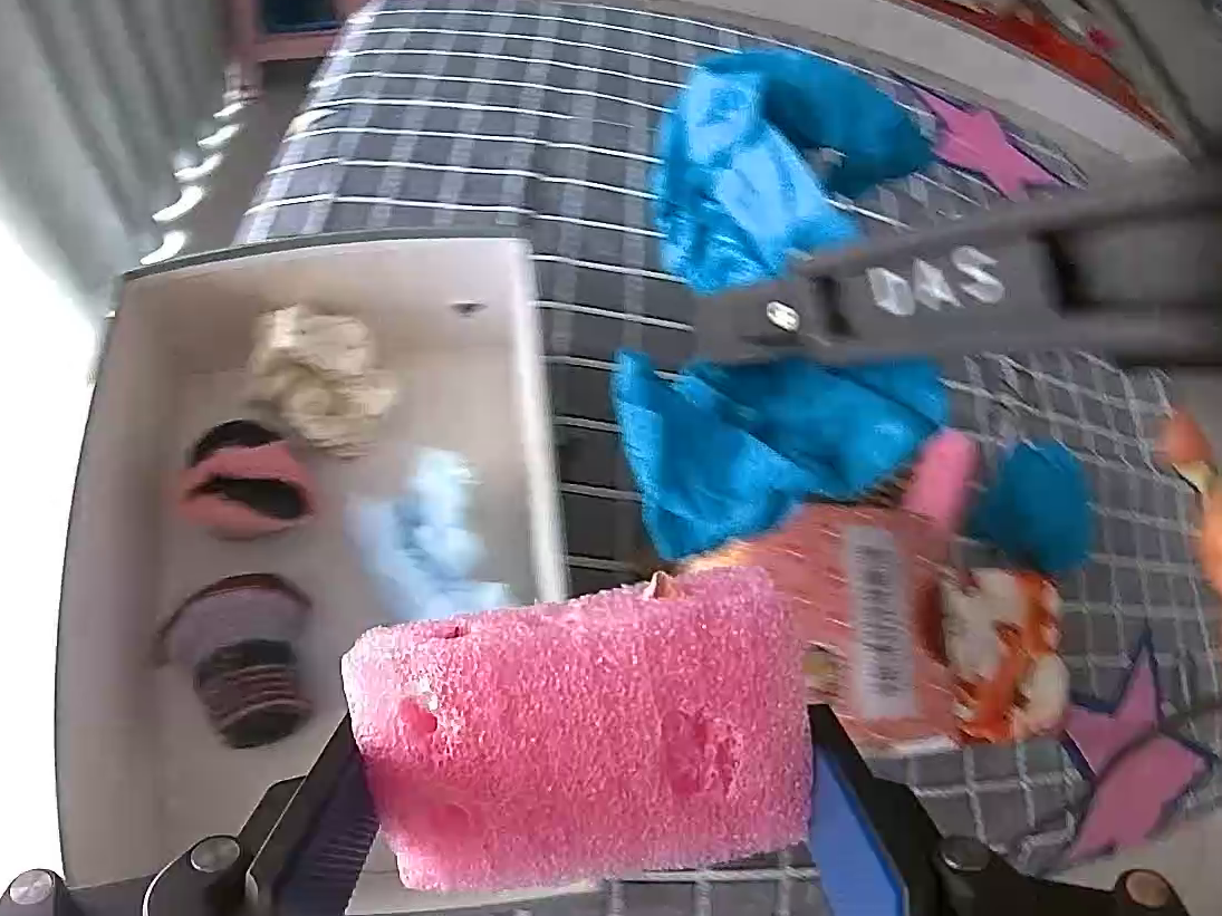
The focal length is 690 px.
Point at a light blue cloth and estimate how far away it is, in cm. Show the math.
Pixel: (416, 548)
Edge pixels: (362, 558), (466, 526)
Span in pixels = √((466 − 362)² + (558 − 526)²) = 109 px
Physical span ≈ 4.8 cm
Distance = focal length × physical span / span in pixels = 690 × 4.8 / 109 = 30.4 cm
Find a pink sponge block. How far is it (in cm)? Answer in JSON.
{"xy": [627, 729], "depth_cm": 9.7}
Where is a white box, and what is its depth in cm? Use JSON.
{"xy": [144, 780], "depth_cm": 25.2}
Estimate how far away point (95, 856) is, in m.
0.19
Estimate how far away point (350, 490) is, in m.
0.34
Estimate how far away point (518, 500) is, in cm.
34.8
